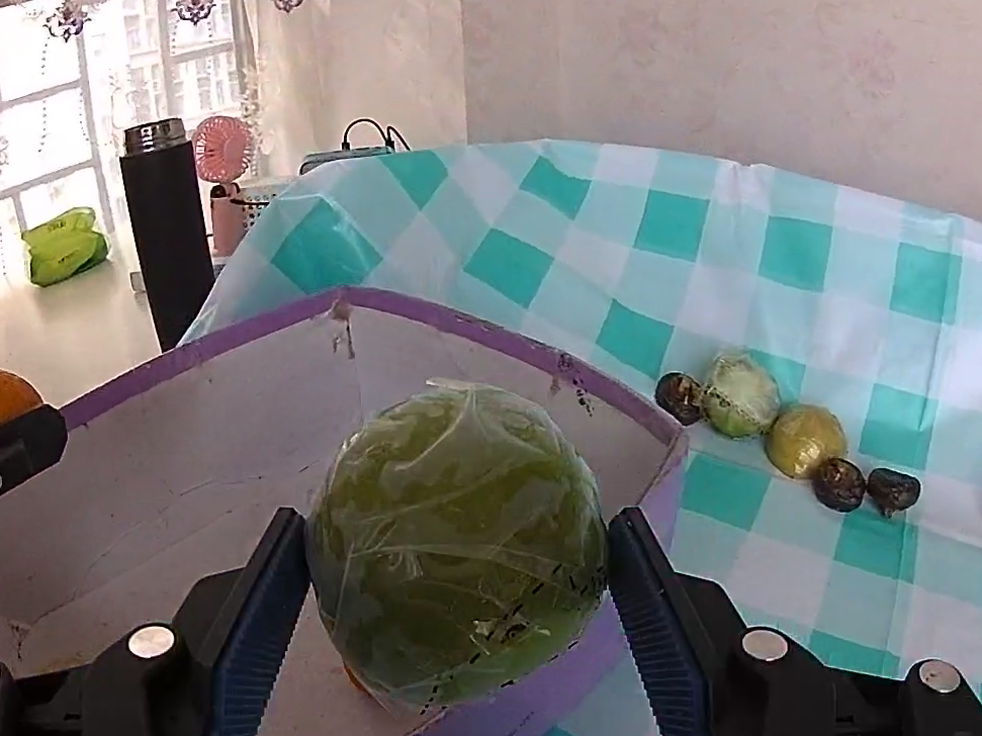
The width of the green fruit seen at 457,538 is 5 cm.
The photo places the green fruit seen at 457,538 at a depth of 10 cm.
